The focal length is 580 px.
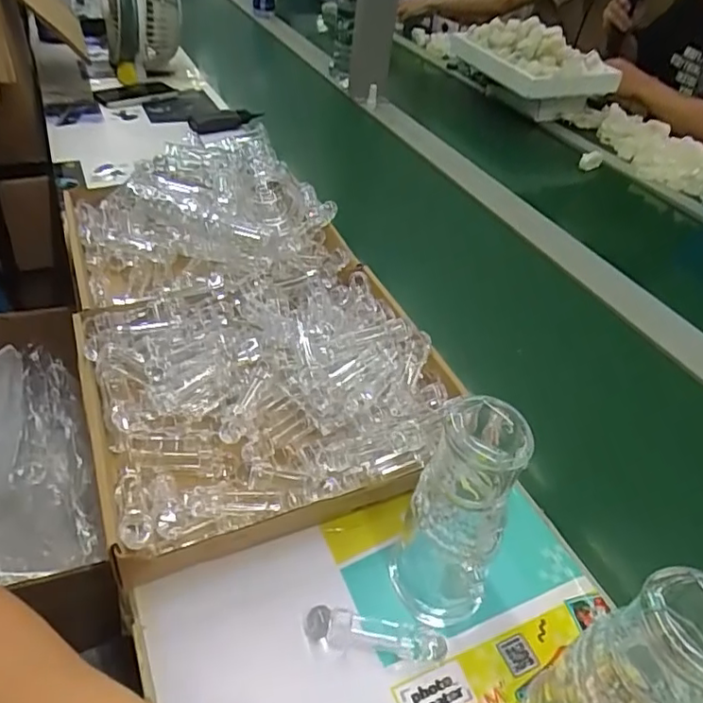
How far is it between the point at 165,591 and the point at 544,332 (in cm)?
97.1

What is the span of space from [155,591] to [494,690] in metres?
0.250

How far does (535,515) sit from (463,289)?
0.815 metres

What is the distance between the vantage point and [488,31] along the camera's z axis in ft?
4.600

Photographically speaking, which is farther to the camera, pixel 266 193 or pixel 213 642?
pixel 266 193

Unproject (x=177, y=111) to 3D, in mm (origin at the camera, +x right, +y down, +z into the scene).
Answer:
(-376, -517, 1246)

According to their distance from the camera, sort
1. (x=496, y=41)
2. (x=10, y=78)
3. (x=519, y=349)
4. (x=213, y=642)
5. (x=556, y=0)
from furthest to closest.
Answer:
(x=556, y=0)
(x=496, y=41)
(x=519, y=349)
(x=10, y=78)
(x=213, y=642)

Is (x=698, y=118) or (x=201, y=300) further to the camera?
(x=698, y=118)

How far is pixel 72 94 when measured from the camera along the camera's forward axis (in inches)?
49.35

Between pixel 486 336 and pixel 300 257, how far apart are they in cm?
71.2

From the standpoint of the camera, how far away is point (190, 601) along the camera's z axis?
1.394 feet

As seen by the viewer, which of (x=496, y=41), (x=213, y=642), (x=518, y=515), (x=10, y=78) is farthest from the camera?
(x=496, y=41)

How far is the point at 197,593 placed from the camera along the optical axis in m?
0.429

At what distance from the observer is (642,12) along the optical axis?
4.874 feet

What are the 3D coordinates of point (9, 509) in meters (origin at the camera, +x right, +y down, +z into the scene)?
(-0.393, 0.182, 0.664)

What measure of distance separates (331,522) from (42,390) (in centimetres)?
49.9

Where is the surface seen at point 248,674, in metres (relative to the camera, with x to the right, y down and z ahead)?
(-0.070, 0.221, 0.395)

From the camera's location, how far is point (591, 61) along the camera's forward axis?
51.48 inches

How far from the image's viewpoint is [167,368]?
19.81 inches

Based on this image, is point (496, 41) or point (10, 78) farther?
point (496, 41)

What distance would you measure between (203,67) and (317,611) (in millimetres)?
1704

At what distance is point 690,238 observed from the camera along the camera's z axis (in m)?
1.284

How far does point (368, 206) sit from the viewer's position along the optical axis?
3.842ft
